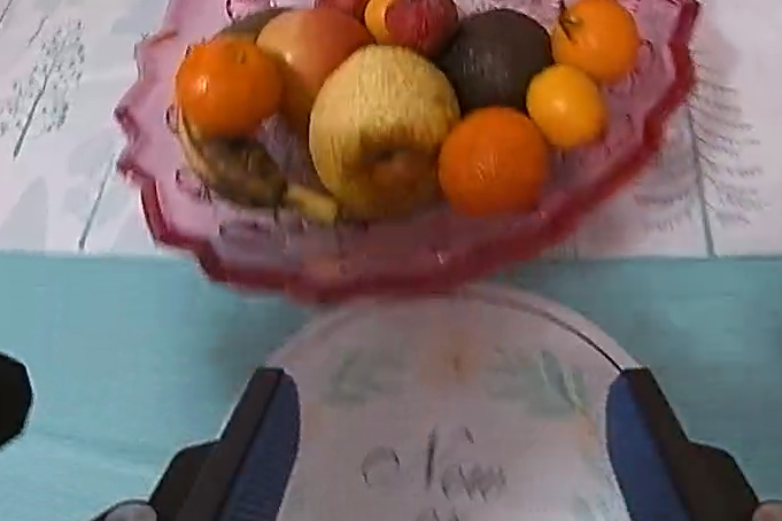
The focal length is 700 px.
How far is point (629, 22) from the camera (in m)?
0.288
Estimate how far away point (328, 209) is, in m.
0.308
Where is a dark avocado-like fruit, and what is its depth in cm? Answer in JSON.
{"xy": [496, 54], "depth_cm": 30.6}
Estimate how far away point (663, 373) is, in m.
0.272
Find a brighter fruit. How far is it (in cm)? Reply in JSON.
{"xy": [229, 86], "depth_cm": 28.0}
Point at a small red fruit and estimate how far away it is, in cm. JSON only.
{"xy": [420, 23], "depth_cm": 30.2}
